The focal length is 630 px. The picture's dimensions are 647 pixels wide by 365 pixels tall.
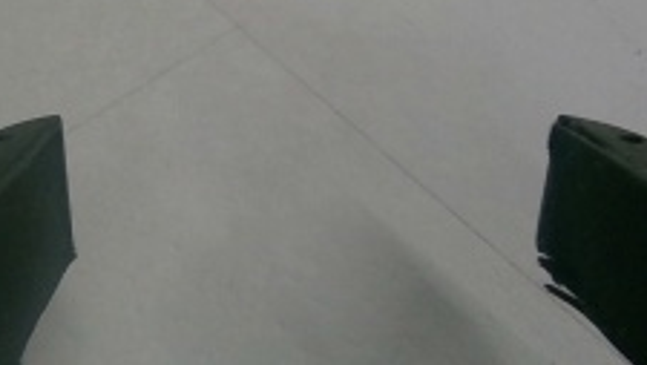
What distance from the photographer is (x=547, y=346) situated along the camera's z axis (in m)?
0.129

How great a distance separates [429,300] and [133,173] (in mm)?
67

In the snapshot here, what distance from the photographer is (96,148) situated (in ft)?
0.441

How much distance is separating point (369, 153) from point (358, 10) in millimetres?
45

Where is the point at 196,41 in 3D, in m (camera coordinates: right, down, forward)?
(-0.032, -0.035, 0.153)

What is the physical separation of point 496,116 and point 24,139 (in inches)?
4.34

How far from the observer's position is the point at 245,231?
130 millimetres

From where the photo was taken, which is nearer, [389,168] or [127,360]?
[127,360]

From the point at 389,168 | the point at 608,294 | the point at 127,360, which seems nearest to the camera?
the point at 608,294

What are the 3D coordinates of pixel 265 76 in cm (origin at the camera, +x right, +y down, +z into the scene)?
(-1.4, -2.6, 15.0)

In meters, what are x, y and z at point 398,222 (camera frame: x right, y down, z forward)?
(0.015, 0.008, 0.137)

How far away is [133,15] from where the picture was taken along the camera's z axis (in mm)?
154

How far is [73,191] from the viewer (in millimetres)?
129

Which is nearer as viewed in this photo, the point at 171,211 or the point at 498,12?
the point at 171,211

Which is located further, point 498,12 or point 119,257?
point 498,12

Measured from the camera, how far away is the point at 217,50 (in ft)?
0.500

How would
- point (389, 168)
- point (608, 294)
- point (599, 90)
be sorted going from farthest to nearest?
point (599, 90) → point (389, 168) → point (608, 294)

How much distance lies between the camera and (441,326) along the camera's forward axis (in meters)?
0.127

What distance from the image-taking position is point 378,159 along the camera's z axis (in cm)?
14.3

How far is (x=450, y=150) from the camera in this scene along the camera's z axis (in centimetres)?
14.7

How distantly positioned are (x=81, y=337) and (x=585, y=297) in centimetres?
8.5

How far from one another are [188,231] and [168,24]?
0.058 metres

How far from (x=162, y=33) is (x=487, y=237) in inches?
3.56
